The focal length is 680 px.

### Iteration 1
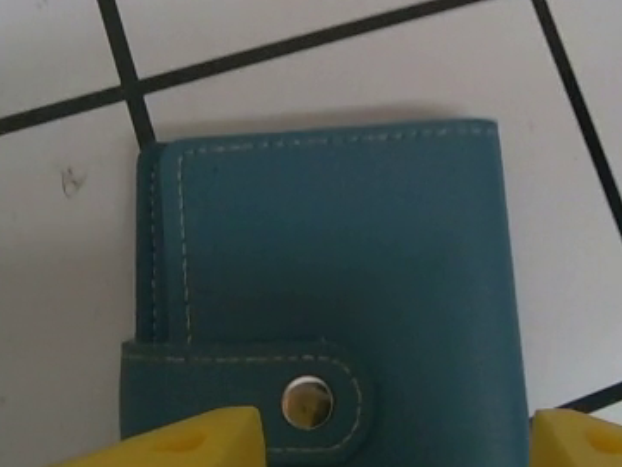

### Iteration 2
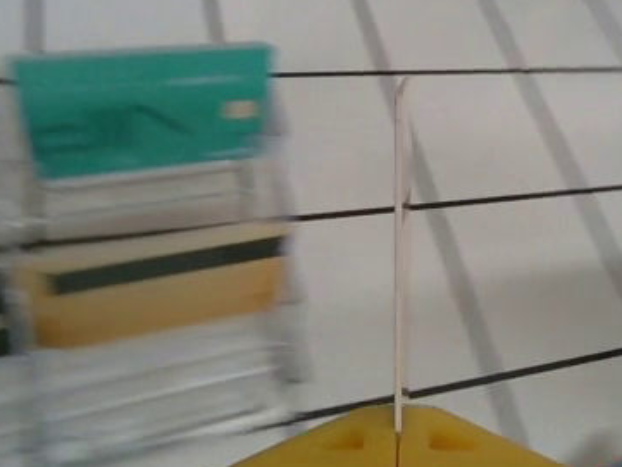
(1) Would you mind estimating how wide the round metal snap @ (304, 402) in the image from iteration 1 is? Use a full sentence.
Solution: The width across the round metal snap @ (304, 402) in the image from iteration 1 works out to 1.0 centimetres.
